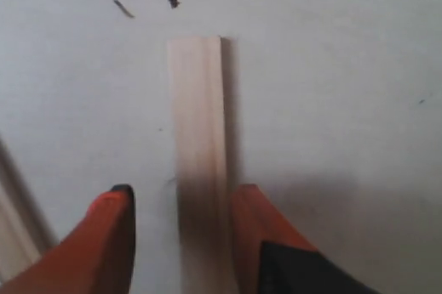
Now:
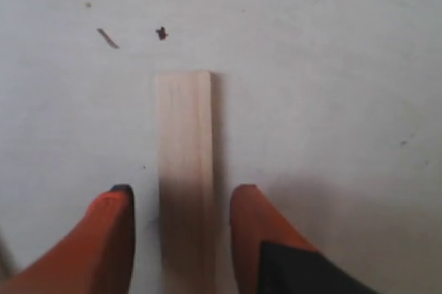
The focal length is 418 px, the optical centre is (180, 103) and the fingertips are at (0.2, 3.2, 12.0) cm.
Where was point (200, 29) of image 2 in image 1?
out of view
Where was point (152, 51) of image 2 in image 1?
[164, 19]
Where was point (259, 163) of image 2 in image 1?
[272, 135]
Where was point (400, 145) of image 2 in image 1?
[418, 104]
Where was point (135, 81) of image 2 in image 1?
[149, 49]
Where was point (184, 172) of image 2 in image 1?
[197, 136]
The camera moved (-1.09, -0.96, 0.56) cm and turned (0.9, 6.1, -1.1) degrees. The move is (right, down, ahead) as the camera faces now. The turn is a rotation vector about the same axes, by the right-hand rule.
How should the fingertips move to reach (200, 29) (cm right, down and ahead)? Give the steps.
Match in image 1: out of view, so can't triangulate
Depth ≈ 13.6 cm
Right of the camera = (x - centre x) · depth / focal length = (200 - 180) · 13.6 / 418 = 0.7 cm
Down from the camera = (y - centre y) · depth / focal length = (29 - 103) · 13.6 / 418 = -2.4 cm
Offset = (right, down, depth) - fingertips = (0.7, -2.4, 13.6) - (0.2, 3.2, 12.0) = (0.5, -5.6, 1.6) cm
Between the fingers? no
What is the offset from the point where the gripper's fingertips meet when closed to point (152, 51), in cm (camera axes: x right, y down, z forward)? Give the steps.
Match in image 1: (164, 19)
Lens distortion: small
With the camera's turn undone = (164, 19) rotated by (-0.9, -6.1, 1.1) degrees = (121, 24)
Disparity in x = 121 - 152 = -31 px
Pixels from centre = 121 - 180 = -59 px
Depth = (focal length · move right - pixels from centre · move ahead) / disparity = (418 · (-1.09) - (-59) · 0.56) / (-31) = (-455.62 - (-33.04)) / (-31) = -422.58 / (-31) = 13.6 cm
Right of the camera = (x - centre x) · depth / focal length = (152 - 180) · 13.6 / 418 = -0.9 cm
Down from the camera = (y - centre y) · depth / focal length = (51 - 103) · 13.6 / 418 = -1.7 cm
Offset = (right, down, depth) - fingertips = (-0.9, -1.7, 13.6) - (0.2, 3.2, 12.0) = (-1.1, -4.9, 1.6) cm
Between the fingers? no
